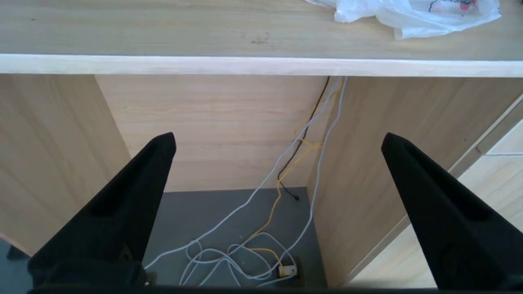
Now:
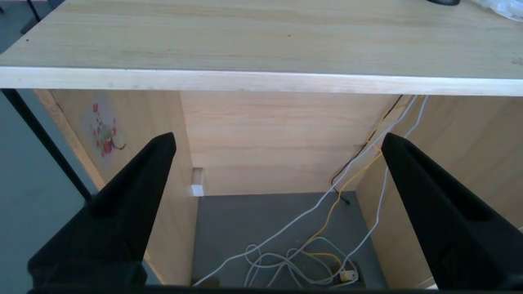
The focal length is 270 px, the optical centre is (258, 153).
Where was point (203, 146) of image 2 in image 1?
[138, 142]
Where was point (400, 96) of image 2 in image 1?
[325, 87]
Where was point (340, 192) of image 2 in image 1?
[290, 188]
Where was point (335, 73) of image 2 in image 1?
[37, 55]
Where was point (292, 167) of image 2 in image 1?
[234, 162]
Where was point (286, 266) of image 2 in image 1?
[225, 261]
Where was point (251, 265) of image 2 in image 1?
[190, 260]
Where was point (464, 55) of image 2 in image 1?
[206, 36]
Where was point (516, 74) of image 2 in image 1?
[249, 53]
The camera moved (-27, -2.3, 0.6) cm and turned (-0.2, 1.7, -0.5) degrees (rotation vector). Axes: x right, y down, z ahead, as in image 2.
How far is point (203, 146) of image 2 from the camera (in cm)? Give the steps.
In image 1: (138, 142)
Lens distortion: small
Corrected for the turn = (138, 142) rotated by (0.2, -1.7, 0.5) degrees = (128, 140)
Parallax in x = 128 - 203 = -75 px
Pixels from centre = 128 - 258 = -130 px
Depth = (focal length * move right - pixels from centre * move ahead) / parallax = (270 * (-27) - (-130) * 0.6) / (-75) = (-7290 - (-78)) / (-75) = -7212 / (-75) = 96.2 cm
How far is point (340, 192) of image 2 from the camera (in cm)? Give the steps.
In image 1: (290, 188)
Lens distortion: small
Corrected for the turn = (290, 188) rotated by (0.2, -1.7, 0.5) degrees = (282, 187)
Parallax in x = 282 - 340 = -58 px
Pixels from centre = 282 - 258 = 24 px
Depth = (focal length * move right - pixels from centre * move ahead) / parallax = (270 * (-27) - 24 * 0.6) / (-58) = (-7290 - 14.4) / (-58) = -7304.4 / (-58) = 125.9 cm
